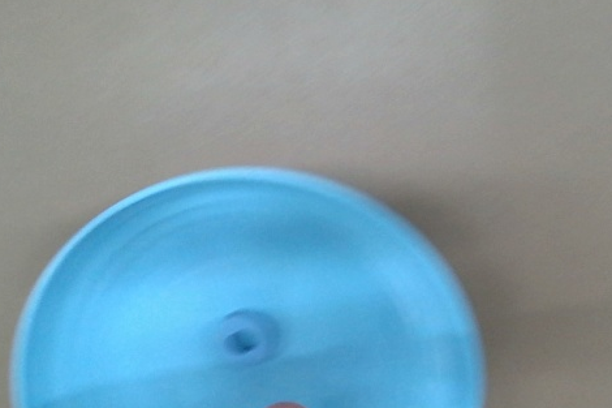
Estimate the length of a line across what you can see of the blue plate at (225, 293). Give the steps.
True size ≈ 19.0 cm
Edges: (16, 340), (477, 334)
Size in pixels = √((477 − 16)² + (340 − 334)²) = 461 px
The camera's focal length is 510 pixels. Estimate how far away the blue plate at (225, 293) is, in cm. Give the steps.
Depth = focal length × true size / size in pixels = 510 × 19.0 / 461 = 21.0 cm
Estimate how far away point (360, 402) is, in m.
0.235
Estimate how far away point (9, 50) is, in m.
0.206
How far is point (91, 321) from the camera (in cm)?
22.0
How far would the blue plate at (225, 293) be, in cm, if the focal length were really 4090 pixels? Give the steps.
Depth = focal length × true size / size in pixels = 4090 × 19.0 / 461 = 168.6 cm
